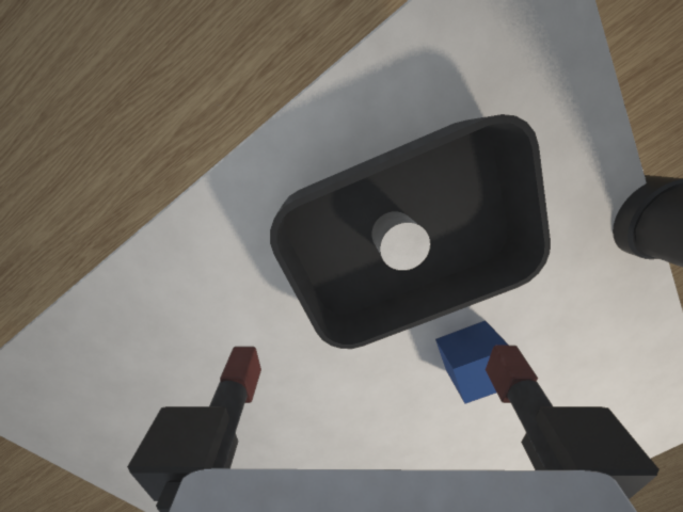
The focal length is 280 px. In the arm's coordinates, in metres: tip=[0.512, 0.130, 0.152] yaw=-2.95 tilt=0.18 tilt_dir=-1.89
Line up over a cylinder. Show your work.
Cylinder: pixel (400, 240)
Where the gripper would land: (339, 227)
Offset right in the picture ~ 0.053 m
Offset up in the picture ~ -0.002 m
Picture right, in the arm's axes = (cos(yaw), sin(yaw)) = (cos(-2.95), sin(-2.95)) = (-0.982, -0.190)
Picture up, in the arm's axes = (-sin(yaw), cos(yaw)) = (0.190, -0.982)
Move = offset right * picture right + offset up * picture up = 0.053 * (-0.982, -0.190) + (-0.002) * (0.190, -0.982) = (-0.052, -0.008) m
Goal = tip + move = (0.512, 0.130) + (-0.052, -0.008) = (0.460, 0.122) m
Distance to move = sqrt((-0.052)**2 + (-0.008)**2) = 0.053 m
Lined up already (within 0.02 m)? 0.053 >= 0.02, so no
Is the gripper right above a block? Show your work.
Block: pixel (470, 358)
Where the gripper would land: (339, 227)
Offset right in the picture ~ 0.141 m
Offset up in the picture ~ -0.145 m
Picture right, in the arm's axes = (cos(yaw), sin(yaw)) = (cos(-2.95), sin(-2.95)) = (-0.982, -0.190)
Picture up, in the arm's axes = (-sin(yaw), cos(yaw)) = (0.190, -0.982)
Move = offset right * picture right + offset up * picture up = 0.141 * (-0.982, -0.190) + (-0.145) * (0.190, -0.982) = (-0.166, 0.116) m
Goal = tip + move = (0.512, 0.130) + (-0.166, 0.116) = (0.346, 0.246) m
Distance to move = sqrt((-0.166)**2 + 0.116**2) = 0.203 m
Lined up (within 0.02 m)? 0.203 >= 0.02, so no
